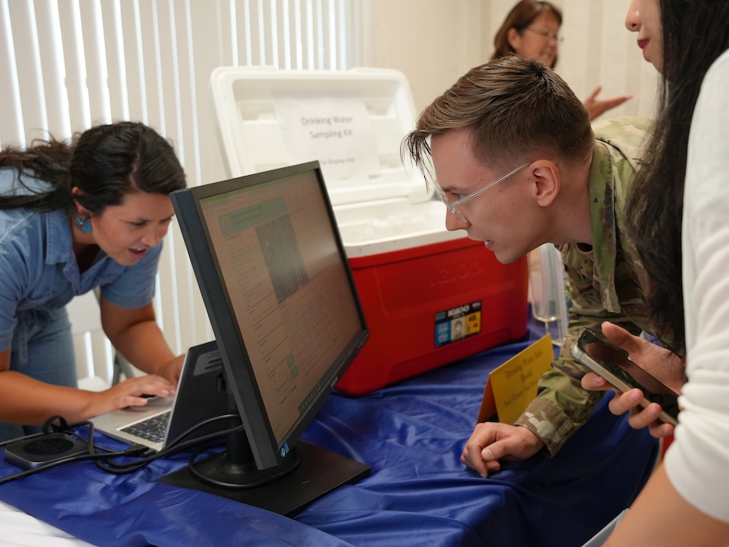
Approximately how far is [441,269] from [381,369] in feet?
0.75

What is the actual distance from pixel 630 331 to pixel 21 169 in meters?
1.15

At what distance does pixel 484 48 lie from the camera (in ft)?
9.78

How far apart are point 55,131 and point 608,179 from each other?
1601 millimetres

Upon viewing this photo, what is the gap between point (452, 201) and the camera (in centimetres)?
95

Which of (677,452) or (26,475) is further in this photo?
(26,475)

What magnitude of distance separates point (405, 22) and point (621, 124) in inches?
74.0

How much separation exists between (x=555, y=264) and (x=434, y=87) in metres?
1.80

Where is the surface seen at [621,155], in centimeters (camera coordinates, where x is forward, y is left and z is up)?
(95, -37, 17)

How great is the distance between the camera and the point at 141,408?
1.11 metres

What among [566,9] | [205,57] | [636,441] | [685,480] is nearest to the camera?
[685,480]

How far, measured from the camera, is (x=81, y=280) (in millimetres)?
1329

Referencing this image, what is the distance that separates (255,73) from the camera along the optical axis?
4.81ft

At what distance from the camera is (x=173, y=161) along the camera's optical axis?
124 cm

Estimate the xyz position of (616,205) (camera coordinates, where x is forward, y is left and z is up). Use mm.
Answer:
(910, -343, 93)

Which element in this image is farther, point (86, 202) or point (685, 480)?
point (86, 202)

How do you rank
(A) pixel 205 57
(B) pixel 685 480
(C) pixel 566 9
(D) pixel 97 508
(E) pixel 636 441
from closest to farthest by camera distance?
(B) pixel 685 480 < (D) pixel 97 508 < (E) pixel 636 441 < (A) pixel 205 57 < (C) pixel 566 9

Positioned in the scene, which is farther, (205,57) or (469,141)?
(205,57)

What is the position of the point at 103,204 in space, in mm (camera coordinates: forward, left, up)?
(1213, 464, 123)

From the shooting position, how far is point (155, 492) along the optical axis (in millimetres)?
829

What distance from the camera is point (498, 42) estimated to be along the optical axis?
249 centimetres

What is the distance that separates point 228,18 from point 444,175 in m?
1.55

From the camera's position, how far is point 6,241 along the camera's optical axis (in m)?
1.16
